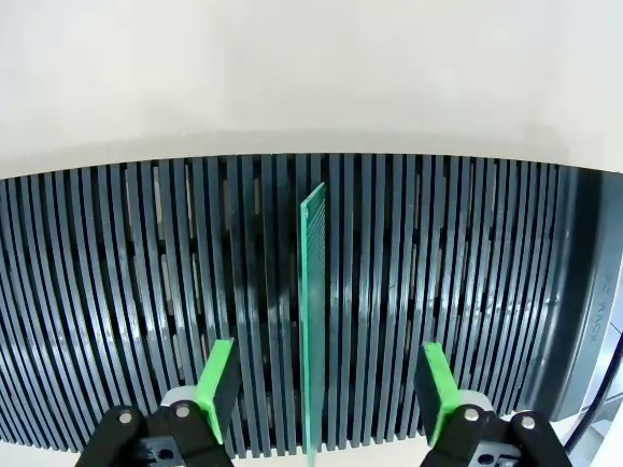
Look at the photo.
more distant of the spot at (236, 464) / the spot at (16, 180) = The spot at (236, 464).
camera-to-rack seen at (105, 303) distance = 18cm.
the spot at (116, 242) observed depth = 18cm.
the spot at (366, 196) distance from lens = 19cm.
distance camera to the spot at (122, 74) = 17cm.
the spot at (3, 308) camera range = 17cm.
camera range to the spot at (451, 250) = 20cm.
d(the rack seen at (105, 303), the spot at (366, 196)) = 14cm.
